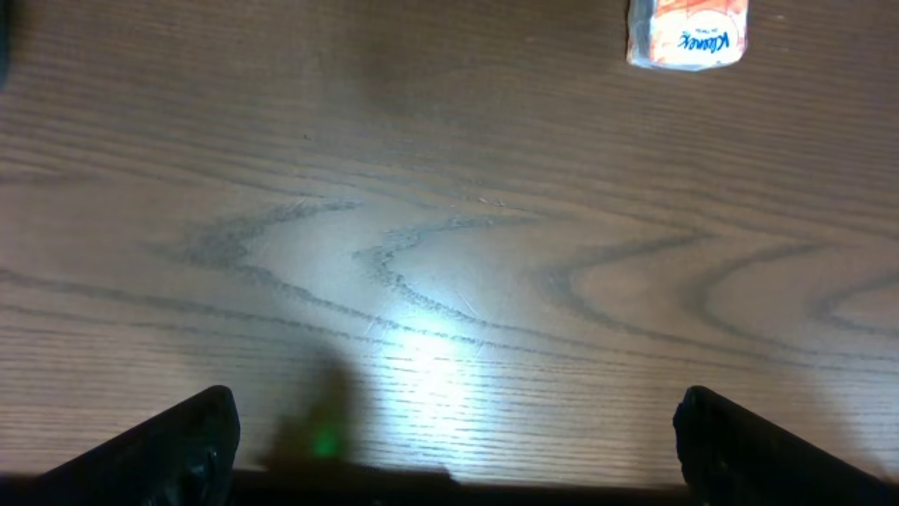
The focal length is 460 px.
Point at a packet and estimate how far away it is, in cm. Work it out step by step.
Position in the image: (688, 33)
Opposite edges: (630, 35), (746, 35)
Size in pixels = 746 - 630 = 116 px
True size ~ 5.7 cm
Distance from the camera = focal length * true size / size in pixels = 460 * 5.7 / 116 = 22.6 cm
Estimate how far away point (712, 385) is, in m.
0.326
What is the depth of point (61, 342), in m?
0.268
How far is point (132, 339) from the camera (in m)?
0.271
